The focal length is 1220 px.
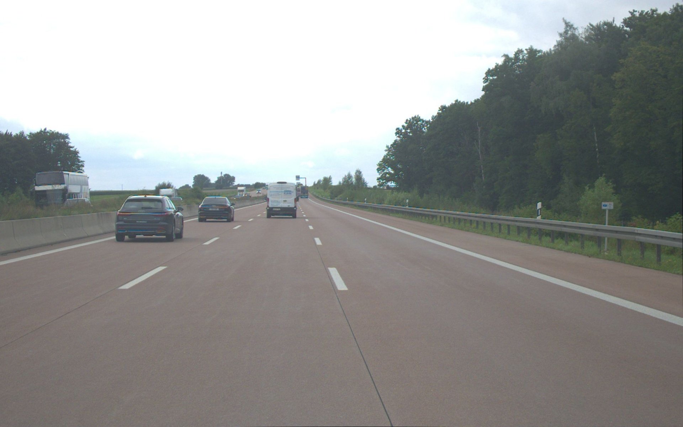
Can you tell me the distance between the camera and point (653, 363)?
1126cm

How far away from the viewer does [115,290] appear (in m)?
19.0

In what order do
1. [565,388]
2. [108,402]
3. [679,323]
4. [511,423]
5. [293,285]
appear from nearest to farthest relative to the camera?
1. [511,423]
2. [108,402]
3. [565,388]
4. [679,323]
5. [293,285]

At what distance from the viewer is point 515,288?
20118 millimetres

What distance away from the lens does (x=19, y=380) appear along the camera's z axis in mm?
9974

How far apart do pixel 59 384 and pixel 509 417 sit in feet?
11.9

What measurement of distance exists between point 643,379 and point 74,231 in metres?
31.1

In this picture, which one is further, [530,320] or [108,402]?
[530,320]

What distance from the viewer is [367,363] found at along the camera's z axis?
36.4 ft

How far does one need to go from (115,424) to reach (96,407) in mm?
649

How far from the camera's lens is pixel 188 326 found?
46.0 ft

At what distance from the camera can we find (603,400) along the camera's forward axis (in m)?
9.12

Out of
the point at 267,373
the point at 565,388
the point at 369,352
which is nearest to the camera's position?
the point at 565,388

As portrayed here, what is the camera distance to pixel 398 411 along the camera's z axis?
28.5 feet

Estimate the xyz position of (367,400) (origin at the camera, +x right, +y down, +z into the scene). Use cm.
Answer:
(21, 142, 913)

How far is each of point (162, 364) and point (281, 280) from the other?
10.8 meters

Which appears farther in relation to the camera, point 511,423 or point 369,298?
point 369,298

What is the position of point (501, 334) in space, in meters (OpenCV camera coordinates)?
(1.78, 1.37, 13.41)

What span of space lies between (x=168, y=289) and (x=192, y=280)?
2.02 meters

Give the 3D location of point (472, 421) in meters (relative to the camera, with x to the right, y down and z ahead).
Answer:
(0.90, 1.42, 8.24)

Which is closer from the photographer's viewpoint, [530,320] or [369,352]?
[369,352]

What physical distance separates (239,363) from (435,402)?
2602mm

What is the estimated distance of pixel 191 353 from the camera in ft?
38.5
